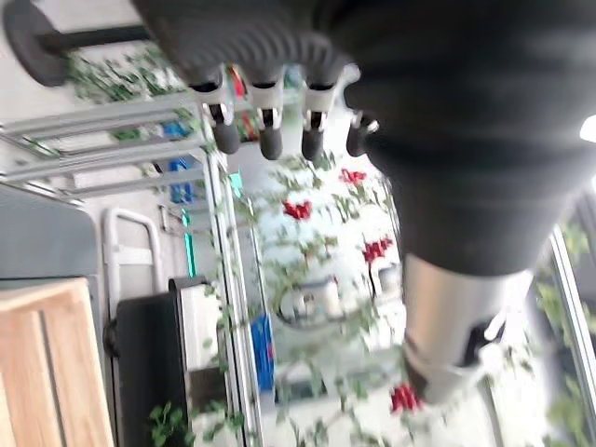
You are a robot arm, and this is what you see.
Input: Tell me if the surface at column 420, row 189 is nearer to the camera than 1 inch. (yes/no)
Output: No
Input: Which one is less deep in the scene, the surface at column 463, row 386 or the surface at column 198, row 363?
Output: The surface at column 463, row 386
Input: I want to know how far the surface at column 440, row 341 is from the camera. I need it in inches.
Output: 3.0 inches
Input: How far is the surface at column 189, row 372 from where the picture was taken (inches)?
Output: 42.4 inches
